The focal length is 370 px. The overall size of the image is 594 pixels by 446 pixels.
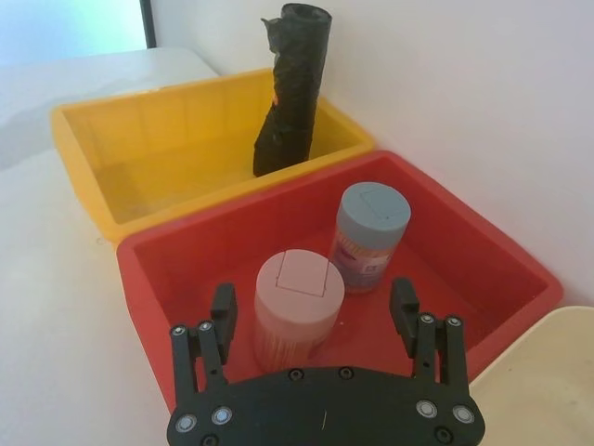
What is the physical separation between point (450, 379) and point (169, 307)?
8.19 inches

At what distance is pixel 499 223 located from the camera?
270 millimetres

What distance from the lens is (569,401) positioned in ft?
0.800

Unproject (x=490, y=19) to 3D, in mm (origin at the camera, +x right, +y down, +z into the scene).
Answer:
(122, -129, 230)

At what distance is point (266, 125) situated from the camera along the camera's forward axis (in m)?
0.341

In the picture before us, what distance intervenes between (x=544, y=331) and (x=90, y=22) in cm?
86.2

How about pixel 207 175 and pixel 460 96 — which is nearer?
pixel 460 96

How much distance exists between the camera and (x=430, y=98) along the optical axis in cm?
28.5

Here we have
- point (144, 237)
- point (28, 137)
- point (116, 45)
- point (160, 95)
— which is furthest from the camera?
point (116, 45)

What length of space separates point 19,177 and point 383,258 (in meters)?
0.350

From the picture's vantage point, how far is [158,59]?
1.825 ft

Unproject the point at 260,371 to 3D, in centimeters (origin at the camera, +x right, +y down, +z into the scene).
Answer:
(-2.6, 10.0, 24.5)

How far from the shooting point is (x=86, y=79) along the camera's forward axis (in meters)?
0.489

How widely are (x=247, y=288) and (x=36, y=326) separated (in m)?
0.150

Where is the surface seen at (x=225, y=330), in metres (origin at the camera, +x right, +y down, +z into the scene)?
(-0.031, 0.045, 0.152)

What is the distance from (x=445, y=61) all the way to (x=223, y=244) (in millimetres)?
211

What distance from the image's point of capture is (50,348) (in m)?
0.245

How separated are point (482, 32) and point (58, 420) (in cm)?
36.2

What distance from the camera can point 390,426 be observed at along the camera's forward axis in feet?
0.318

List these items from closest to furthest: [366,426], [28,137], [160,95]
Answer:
[366,426], [160,95], [28,137]

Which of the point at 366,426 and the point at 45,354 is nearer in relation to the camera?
the point at 366,426

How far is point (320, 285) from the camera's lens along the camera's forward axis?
0.200m
